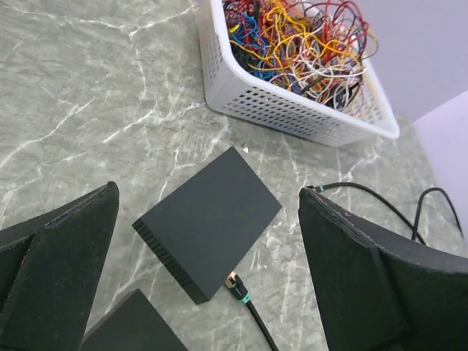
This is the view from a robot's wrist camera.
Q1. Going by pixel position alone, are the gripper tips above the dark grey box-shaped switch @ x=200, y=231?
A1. Yes.

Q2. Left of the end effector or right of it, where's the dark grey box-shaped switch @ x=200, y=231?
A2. Easy: left.

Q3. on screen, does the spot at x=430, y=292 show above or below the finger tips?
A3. In the image, the spot at x=430, y=292 is below the finger tips.

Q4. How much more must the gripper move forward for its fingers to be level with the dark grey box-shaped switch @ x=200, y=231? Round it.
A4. I'd say 0.06 m.

